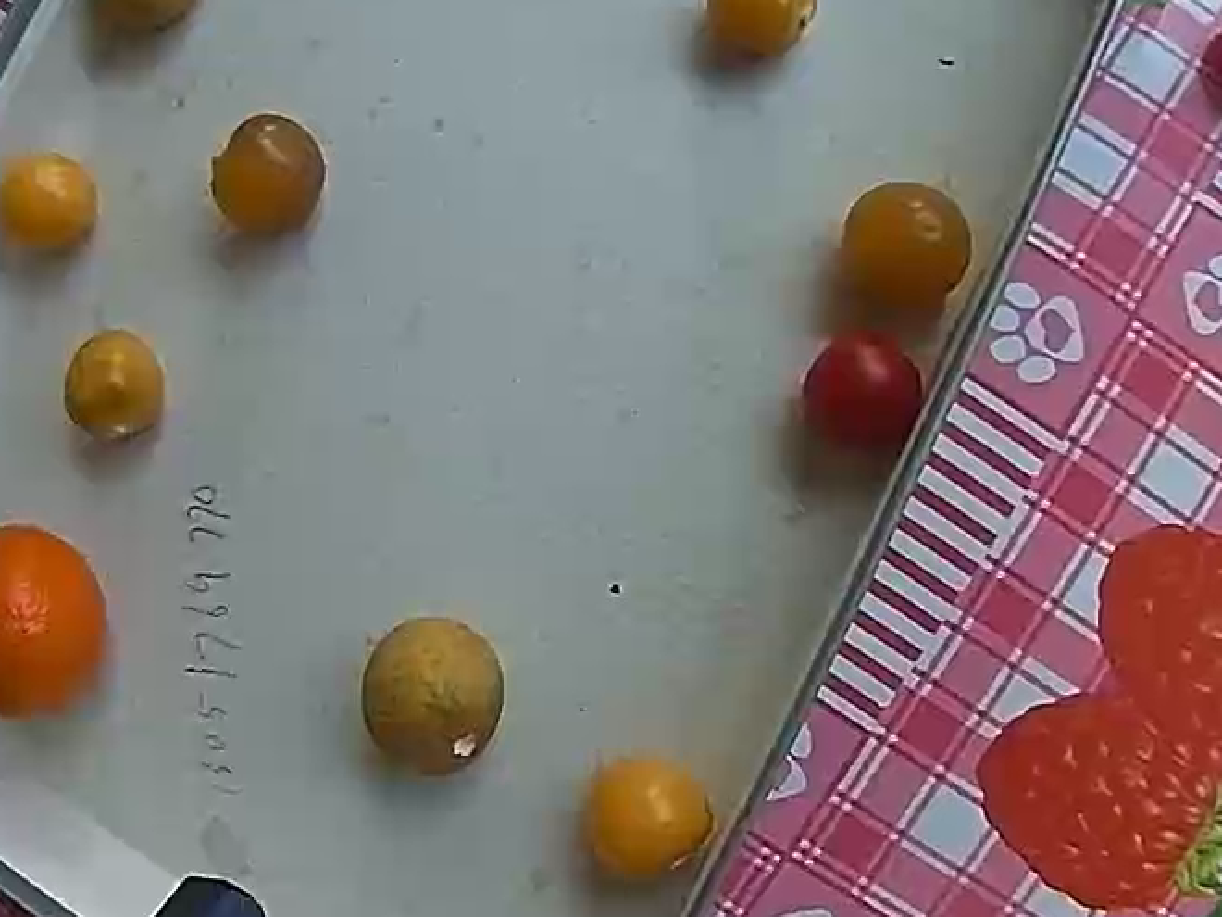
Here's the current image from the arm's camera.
How wide is the yellow-orange tomato at <900, 232> where the fingers would close on it?
About 0.9 in.
